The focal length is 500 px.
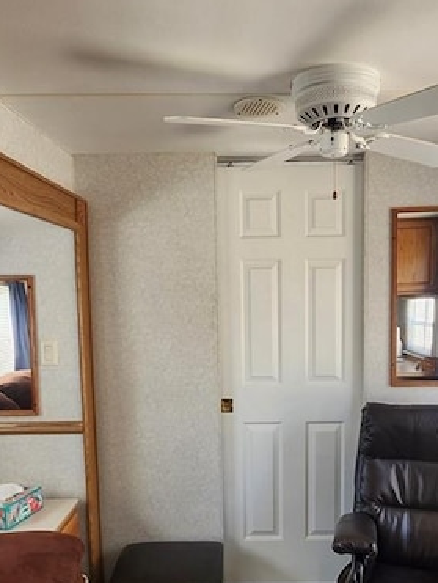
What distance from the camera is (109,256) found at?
2681mm

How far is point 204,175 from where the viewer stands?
2654mm

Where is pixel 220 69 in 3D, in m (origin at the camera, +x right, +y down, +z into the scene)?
(0.01, -0.68, 1.69)

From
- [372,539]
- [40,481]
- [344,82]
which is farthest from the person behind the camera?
[40,481]

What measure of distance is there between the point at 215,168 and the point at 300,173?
17.3 inches

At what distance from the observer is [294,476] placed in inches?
104

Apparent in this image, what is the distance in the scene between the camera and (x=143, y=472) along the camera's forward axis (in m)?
2.61

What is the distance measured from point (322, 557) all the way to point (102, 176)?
92.8 inches

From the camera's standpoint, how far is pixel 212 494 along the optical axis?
2581mm

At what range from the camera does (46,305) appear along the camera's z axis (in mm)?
2596

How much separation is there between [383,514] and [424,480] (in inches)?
10.0

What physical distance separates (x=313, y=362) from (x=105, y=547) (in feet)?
4.97

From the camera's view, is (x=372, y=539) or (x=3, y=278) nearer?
(x=372, y=539)

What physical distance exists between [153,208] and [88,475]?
4.64 ft

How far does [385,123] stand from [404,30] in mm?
234

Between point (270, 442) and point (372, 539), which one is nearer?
point (372, 539)

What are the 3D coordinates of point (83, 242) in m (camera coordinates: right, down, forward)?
(-0.67, -0.21, 2.64)

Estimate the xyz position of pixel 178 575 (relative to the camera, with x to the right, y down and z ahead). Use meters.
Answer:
(-0.18, 1.33, 2.17)

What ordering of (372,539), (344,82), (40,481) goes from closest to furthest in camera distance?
1. (344,82)
2. (372,539)
3. (40,481)

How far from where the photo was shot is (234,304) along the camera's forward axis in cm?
270

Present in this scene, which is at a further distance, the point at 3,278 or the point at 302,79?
the point at 3,278

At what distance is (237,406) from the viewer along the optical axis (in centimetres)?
268

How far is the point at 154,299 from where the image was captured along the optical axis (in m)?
2.65
